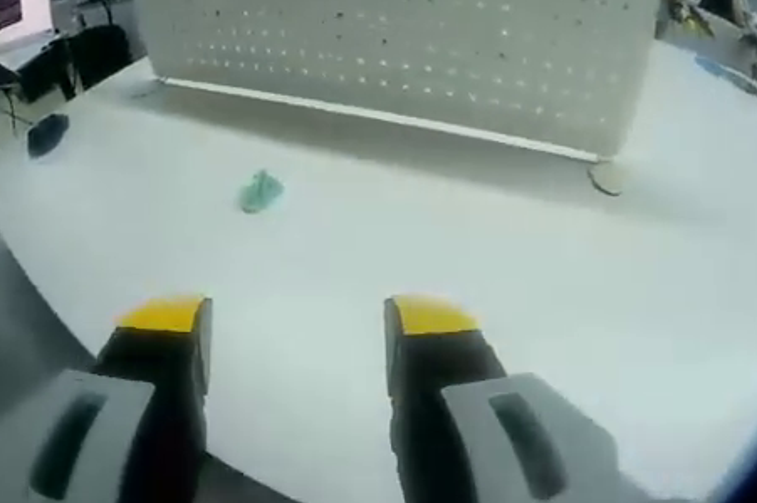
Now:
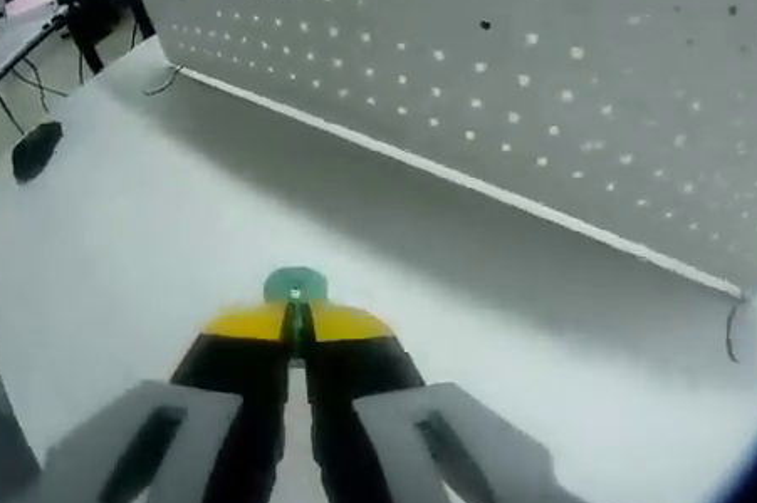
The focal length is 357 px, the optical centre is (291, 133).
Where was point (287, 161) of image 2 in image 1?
[253, 119]
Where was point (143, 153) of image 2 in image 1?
[146, 127]
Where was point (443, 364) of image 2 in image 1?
[367, 193]
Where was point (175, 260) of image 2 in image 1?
[185, 172]
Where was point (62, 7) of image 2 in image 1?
[61, 33]
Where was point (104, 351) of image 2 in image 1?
[137, 229]
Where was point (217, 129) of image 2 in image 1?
[201, 110]
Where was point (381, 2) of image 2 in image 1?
[309, 13]
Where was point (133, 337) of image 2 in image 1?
[160, 216]
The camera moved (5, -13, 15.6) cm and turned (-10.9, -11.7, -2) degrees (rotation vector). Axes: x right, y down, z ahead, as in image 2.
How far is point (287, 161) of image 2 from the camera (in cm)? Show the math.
Same point in image 1: (253, 119)
Lens distortion: small
With the camera's turn undone = (253, 119) rotated by (10.9, 11.7, 2) degrees = (328, 49)
Disparity in y = 49 - 161 = -112 px
Pixels from centre = 49 - 133 = -84 px
Depth = (focal length * move down - pixels from centre * move ahead) / disparity = (357 * (-13) - (-84) * 15.6) / (-112) = (-4641 - (-1310.4)) / (-112) = -3330.6 / (-112) = 29.7 cm
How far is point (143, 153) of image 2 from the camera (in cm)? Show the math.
Same point in image 1: (146, 127)
Lens distortion: too large to triangulate
Depth by eye: about 35.1 cm
